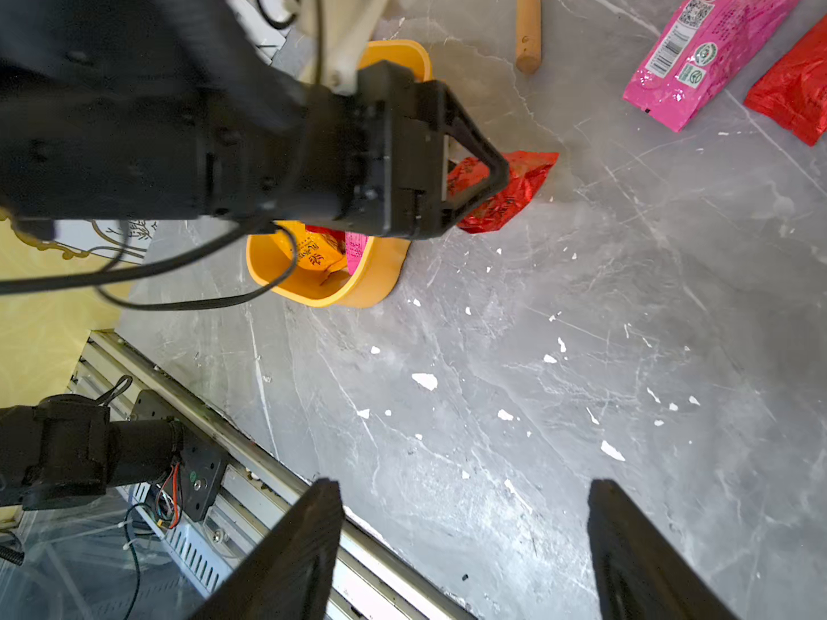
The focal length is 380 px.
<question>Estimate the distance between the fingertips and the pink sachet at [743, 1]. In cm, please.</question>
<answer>33.8</answer>
